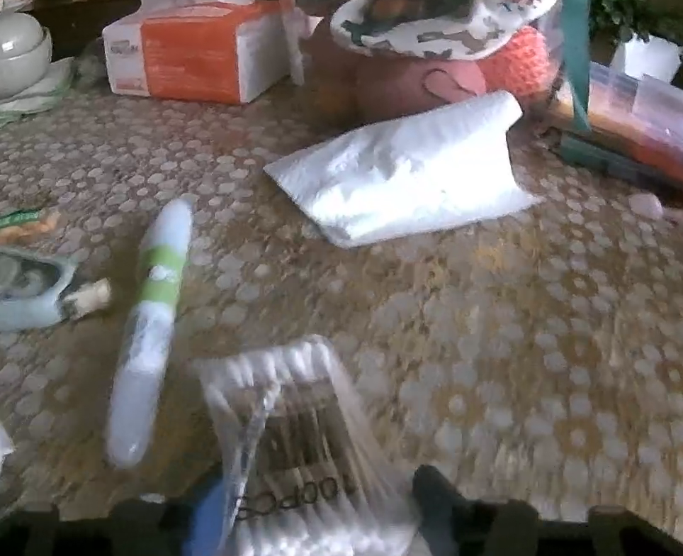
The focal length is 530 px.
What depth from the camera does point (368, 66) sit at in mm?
314

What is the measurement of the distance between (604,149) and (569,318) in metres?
0.166

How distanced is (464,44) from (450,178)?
8.3 centimetres

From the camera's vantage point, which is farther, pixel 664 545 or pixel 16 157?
pixel 16 157

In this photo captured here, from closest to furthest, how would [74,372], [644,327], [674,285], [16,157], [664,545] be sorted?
[664,545] → [74,372] → [644,327] → [674,285] → [16,157]

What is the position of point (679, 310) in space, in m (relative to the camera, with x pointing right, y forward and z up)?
(0.176, 0.235, -0.011)

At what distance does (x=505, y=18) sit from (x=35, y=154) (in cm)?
32.7

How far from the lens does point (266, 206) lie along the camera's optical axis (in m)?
0.281

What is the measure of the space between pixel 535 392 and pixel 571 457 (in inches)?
1.21

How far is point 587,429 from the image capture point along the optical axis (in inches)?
7.16

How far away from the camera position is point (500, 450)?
17.5 cm

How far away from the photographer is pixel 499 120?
0.873 ft

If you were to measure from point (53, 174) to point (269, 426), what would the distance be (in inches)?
10.64

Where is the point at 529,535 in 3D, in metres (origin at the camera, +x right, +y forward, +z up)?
(0.032, 0.078, -0.042)

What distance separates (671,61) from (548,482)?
150.3cm

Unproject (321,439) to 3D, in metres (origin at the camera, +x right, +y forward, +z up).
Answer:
(-0.005, 0.140, -0.044)

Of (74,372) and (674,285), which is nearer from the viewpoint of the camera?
(74,372)

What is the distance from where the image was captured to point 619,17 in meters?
1.127

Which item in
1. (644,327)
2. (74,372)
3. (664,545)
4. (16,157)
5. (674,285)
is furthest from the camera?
(16,157)

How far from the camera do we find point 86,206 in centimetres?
28.4

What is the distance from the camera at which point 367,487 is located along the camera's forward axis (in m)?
0.129

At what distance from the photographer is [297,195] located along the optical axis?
27.8 centimetres

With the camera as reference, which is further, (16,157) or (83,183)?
(16,157)
